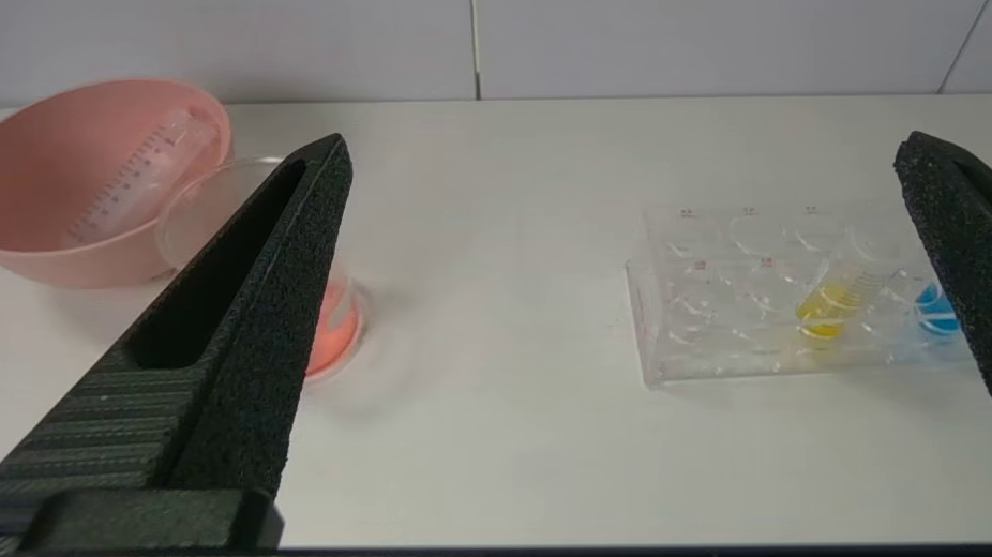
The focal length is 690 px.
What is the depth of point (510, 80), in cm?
55.4
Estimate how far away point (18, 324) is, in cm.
40.8
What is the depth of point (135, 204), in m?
0.418
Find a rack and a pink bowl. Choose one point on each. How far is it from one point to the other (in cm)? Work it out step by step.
Rack: pixel (708, 311), depth ≈ 38.8 cm
Pink bowl: pixel (25, 224), depth ≈ 41.6 cm
Offset in the image plane ≈ 41.2 cm
Depth offset = 41.6 - 38.8 = 2.8 cm
Total distance = √(offset in the image plane² + depth offset²) = √(41.2² + 2.8²) = 41.3 cm
